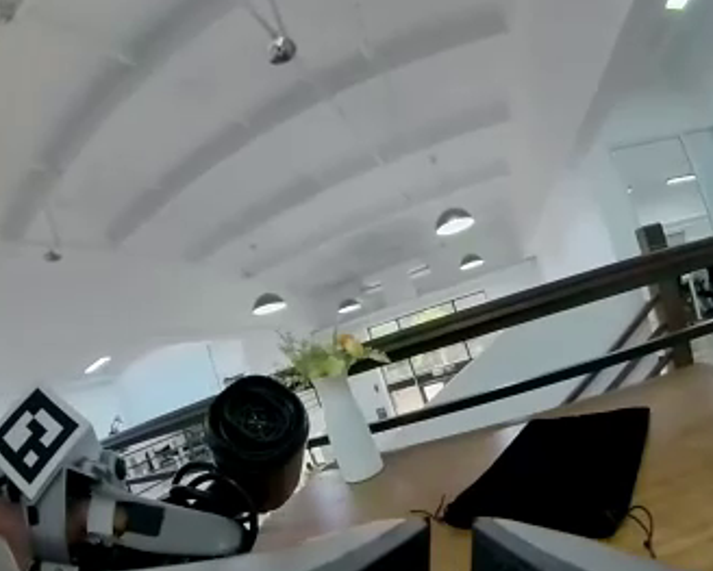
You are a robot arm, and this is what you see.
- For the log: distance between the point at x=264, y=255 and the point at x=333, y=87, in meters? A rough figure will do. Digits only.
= 2.9
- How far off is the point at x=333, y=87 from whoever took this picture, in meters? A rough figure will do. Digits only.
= 3.1
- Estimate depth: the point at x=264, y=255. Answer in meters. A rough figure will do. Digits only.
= 5.4
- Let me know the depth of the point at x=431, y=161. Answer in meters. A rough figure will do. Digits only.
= 4.3
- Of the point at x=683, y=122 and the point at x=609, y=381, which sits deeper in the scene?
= point at x=683, y=122
